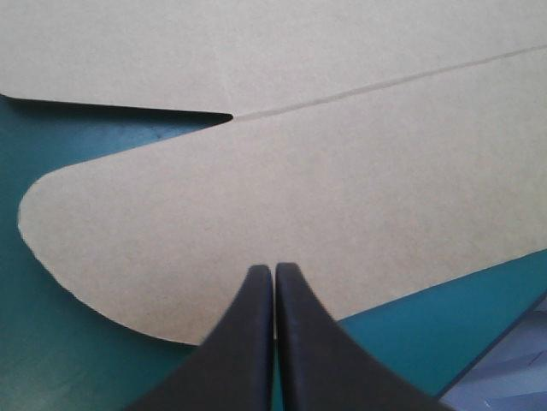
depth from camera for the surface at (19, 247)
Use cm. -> About 17.8 cm from the camera.
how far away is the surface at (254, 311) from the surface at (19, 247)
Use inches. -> That's roughly 5.3 in.
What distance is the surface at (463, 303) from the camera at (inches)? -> The camera is 7.8 in from the surface at (463, 303).
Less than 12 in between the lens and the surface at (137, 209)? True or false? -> True
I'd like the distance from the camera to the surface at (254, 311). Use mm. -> Roughly 90 mm.
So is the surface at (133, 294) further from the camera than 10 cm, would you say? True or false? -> True
